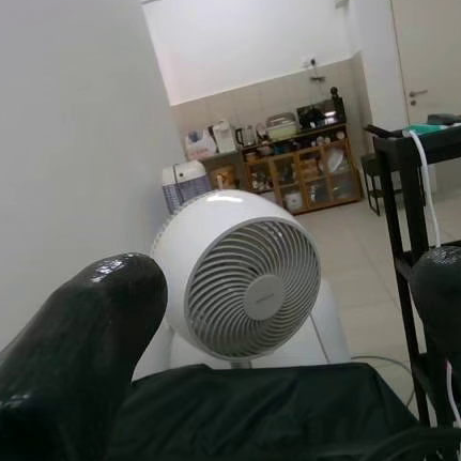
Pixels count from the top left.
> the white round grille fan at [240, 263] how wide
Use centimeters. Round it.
28
